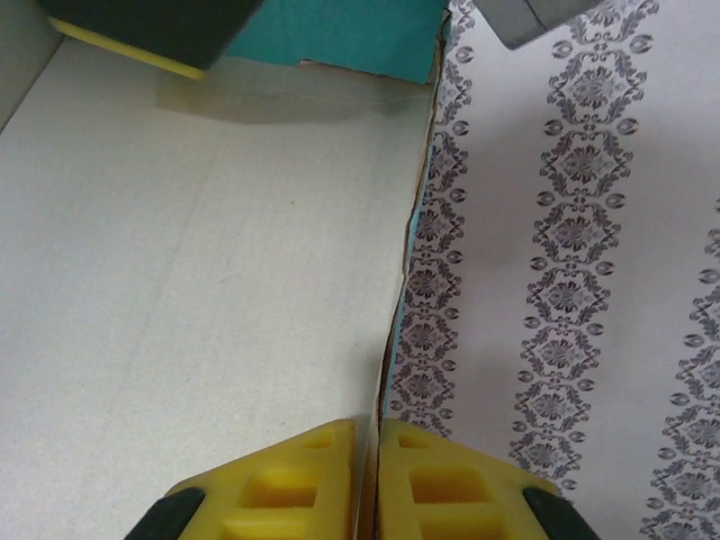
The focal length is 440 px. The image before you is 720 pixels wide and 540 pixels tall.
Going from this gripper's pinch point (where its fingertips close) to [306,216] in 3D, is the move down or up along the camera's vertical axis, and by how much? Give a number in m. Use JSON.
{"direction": "up", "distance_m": 0.050}

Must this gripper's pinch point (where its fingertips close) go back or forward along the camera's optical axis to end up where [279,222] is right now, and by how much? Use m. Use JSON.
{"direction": "forward", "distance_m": 0.022}

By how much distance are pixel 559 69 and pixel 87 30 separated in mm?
360

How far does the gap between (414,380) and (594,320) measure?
0.191 metres

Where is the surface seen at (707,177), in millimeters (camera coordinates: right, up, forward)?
(275, 77, 347)

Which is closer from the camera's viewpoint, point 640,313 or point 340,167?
point 340,167

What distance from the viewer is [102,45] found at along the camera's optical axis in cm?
10.3

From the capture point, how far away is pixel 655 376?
1.326ft

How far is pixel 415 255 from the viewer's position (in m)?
0.443

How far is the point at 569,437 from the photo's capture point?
0.448m

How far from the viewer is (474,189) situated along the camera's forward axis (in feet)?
1.334

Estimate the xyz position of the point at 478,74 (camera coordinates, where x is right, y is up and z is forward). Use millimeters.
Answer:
(102, 171, 377)

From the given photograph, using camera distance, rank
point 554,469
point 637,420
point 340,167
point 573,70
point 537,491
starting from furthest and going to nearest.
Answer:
point 554,469 > point 637,420 > point 573,70 > point 340,167 > point 537,491

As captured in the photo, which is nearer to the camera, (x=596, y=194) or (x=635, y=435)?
(x=596, y=194)

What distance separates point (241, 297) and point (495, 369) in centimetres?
39.2

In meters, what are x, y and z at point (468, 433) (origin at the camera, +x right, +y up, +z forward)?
(0.119, -0.175, 0.485)

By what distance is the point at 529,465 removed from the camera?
1.549 feet

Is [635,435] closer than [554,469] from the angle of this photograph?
Yes

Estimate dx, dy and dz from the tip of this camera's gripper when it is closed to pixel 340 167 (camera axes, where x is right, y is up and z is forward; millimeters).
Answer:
(-6, 64, 25)

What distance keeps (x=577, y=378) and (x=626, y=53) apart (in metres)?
0.287

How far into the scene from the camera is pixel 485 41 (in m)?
0.367

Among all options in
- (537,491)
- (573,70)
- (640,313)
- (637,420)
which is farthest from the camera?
(637,420)

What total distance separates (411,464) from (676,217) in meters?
0.393

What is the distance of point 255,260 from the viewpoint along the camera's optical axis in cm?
11.3

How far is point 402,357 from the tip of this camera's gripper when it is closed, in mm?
395

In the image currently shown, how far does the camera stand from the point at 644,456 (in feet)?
1.409

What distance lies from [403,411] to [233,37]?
18.17 inches
